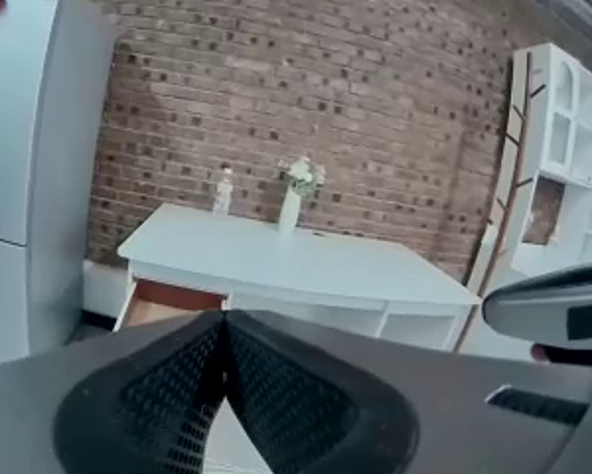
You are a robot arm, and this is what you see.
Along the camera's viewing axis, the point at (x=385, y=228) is 1577 millimetres out.
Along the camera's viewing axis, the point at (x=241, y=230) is 1194 millimetres out.
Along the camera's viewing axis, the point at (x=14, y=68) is 466 millimetres out.
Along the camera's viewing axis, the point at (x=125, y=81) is 1033 millimetres out.
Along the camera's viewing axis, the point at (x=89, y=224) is 1206 millimetres out.
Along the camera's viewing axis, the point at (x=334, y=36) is 1199 millimetres out.
